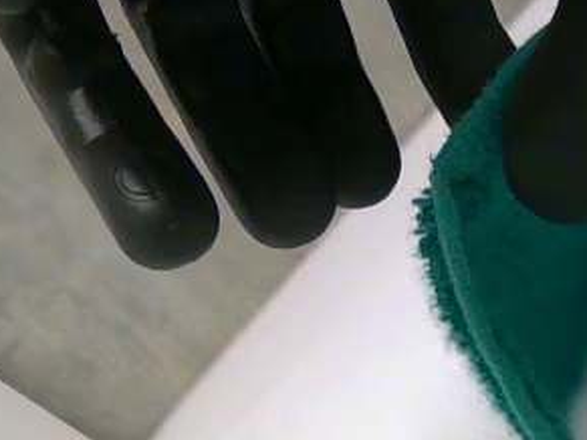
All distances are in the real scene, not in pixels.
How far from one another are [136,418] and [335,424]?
1.010 feet

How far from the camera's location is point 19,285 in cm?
65.0

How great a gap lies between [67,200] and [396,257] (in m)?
0.278

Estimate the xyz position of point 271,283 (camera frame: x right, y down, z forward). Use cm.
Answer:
(-1.7, 5.4, 66.9)

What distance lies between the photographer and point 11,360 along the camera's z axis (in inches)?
26.04

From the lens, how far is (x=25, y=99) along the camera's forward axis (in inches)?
24.49

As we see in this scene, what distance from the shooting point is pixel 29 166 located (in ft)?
2.074

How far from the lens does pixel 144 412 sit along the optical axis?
681mm

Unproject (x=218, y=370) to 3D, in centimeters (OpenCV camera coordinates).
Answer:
(-6.0, 12.3, 65.1)

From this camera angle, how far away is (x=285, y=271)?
66.8cm

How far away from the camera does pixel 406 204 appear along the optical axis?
0.561m

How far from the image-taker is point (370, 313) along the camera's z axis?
484mm

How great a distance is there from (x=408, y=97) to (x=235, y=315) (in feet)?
0.762

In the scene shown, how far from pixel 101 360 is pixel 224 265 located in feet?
0.423

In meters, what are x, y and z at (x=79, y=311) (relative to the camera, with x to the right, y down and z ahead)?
(-0.172, 0.075, 0.660)

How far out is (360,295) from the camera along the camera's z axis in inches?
20.28

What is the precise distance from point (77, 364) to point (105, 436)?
0.068 meters
